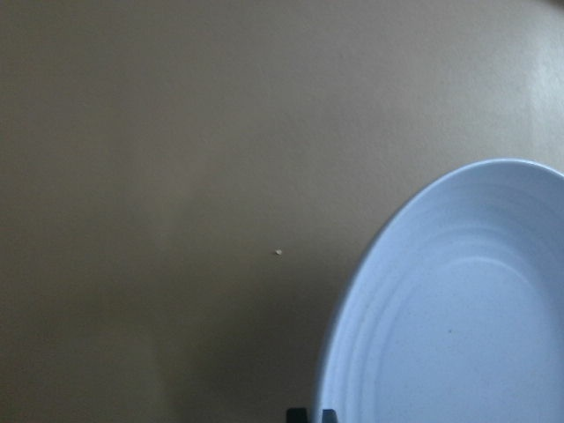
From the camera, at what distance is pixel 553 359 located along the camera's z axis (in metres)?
0.217

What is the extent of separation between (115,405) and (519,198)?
216mm

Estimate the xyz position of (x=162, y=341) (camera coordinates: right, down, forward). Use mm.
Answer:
(-58, 62, 199)

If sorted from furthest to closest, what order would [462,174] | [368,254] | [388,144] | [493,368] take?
[388,144], [493,368], [462,174], [368,254]

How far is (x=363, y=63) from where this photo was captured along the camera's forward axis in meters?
0.247

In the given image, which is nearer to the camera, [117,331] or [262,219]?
[117,331]

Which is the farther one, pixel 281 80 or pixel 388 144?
pixel 388 144

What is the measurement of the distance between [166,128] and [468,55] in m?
0.211

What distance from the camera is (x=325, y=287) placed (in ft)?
0.769

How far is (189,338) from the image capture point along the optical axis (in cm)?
20.4

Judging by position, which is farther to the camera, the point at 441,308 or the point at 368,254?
the point at 441,308

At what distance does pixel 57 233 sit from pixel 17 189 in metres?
0.025

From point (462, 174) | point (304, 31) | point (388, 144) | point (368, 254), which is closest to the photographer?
point (368, 254)

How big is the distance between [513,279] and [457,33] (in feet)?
0.553

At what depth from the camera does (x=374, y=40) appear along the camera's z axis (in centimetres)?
25.0

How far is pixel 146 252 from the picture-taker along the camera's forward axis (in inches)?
7.75

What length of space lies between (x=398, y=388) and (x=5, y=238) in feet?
0.607

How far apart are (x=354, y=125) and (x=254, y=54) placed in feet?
0.233

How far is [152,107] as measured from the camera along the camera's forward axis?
0.653 ft

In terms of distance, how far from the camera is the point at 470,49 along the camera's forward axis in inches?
11.05

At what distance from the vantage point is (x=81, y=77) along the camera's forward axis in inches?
7.36

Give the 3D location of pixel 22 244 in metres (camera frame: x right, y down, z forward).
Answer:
(-0.113, 0.013, 0.177)

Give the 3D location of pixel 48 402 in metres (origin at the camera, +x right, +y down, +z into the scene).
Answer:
(-0.103, 0.083, 0.181)
